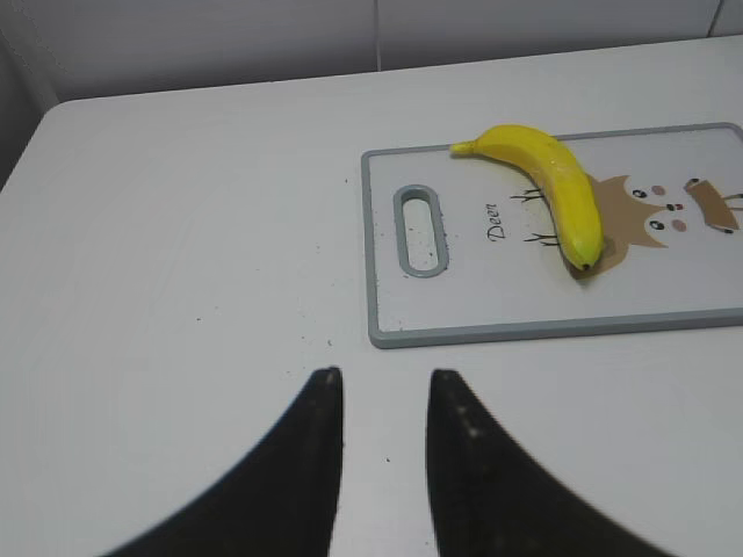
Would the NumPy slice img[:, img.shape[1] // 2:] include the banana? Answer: yes
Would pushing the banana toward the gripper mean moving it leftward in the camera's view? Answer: yes
